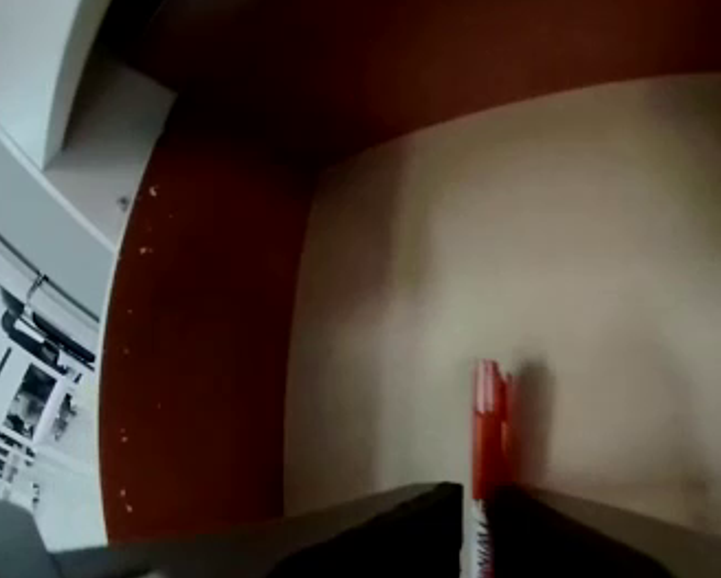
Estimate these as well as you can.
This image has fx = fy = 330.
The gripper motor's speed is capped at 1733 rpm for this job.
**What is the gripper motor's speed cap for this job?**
1733 rpm

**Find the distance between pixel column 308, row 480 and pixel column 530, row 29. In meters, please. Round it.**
0.24 m

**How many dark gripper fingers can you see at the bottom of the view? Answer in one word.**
Two

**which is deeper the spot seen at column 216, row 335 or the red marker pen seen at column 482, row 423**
The spot seen at column 216, row 335

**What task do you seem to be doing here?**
I seem to be picking up or placing a red marker or pen in a reddish-brown-sided compartment.

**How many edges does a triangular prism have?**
Nine edges

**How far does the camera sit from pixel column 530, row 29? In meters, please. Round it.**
0.11 m

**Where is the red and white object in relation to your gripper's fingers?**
It is between the two dark gripper fingers.

